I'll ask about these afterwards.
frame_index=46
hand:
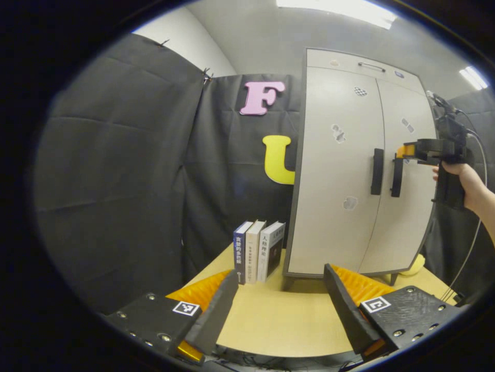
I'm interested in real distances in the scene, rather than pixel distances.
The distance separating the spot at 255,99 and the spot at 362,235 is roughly 108 cm.
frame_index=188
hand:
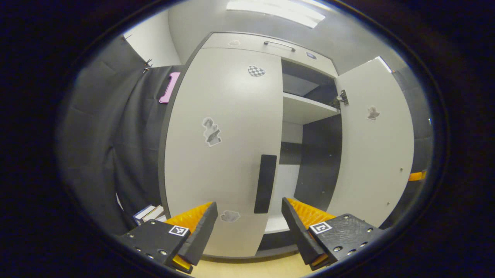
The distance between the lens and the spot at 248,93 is 27 cm.
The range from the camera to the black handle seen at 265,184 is 23 cm.
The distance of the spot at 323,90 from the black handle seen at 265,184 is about 51 cm.
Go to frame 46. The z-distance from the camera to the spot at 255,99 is 98 cm.
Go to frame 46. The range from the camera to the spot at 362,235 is 42 cm.
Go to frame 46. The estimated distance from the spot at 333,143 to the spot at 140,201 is 92 cm.
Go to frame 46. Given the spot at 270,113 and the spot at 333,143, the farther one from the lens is the spot at 270,113.
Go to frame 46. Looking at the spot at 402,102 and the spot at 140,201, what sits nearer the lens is the spot at 402,102.
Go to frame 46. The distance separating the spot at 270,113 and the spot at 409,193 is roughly 92 cm.
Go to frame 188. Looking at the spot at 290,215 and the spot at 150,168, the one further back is the spot at 150,168.
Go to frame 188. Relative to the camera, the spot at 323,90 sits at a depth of 43 cm.
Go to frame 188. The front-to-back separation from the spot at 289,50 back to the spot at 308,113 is 12 cm.
